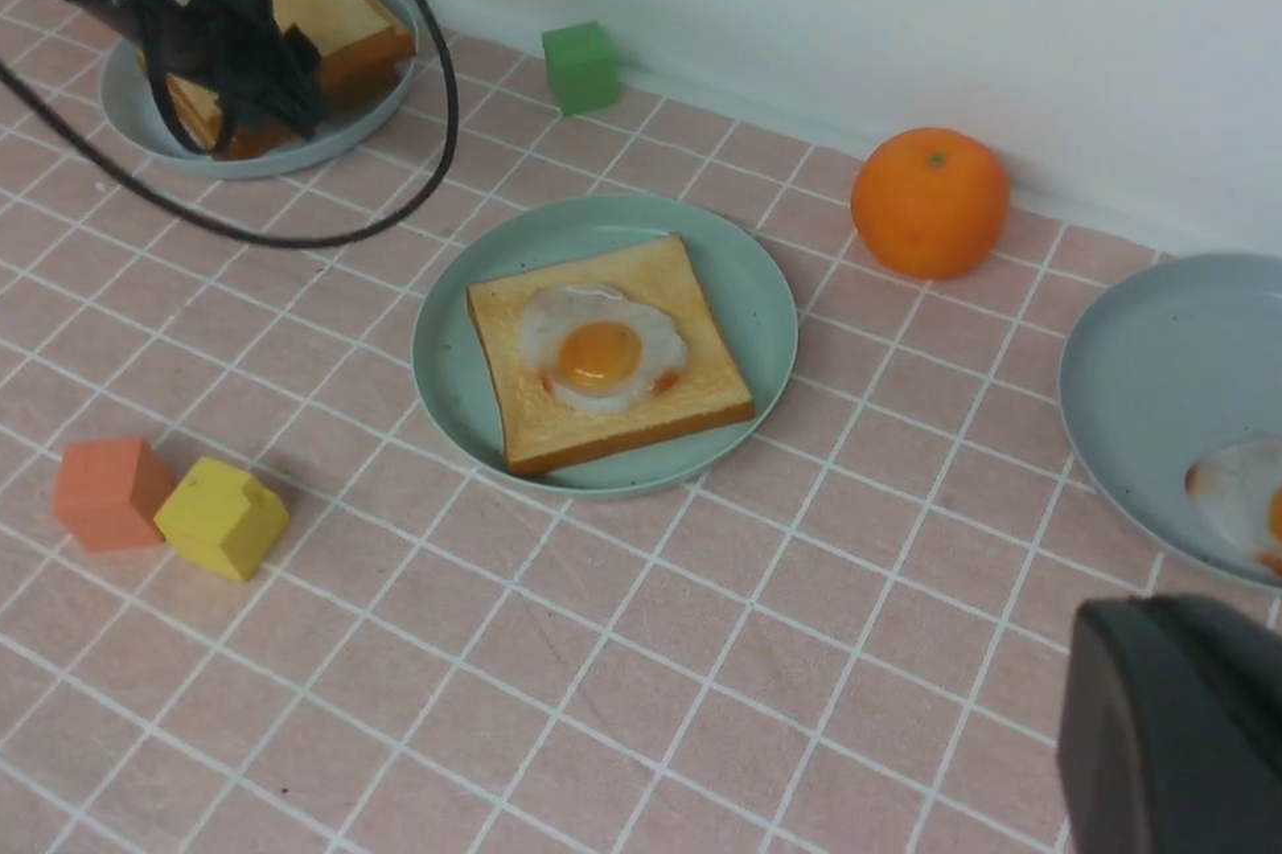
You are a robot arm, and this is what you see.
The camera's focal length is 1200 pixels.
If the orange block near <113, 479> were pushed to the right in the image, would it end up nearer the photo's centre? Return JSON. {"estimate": "yes"}
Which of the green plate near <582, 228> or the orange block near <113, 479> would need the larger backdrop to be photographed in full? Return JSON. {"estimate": "the green plate"}
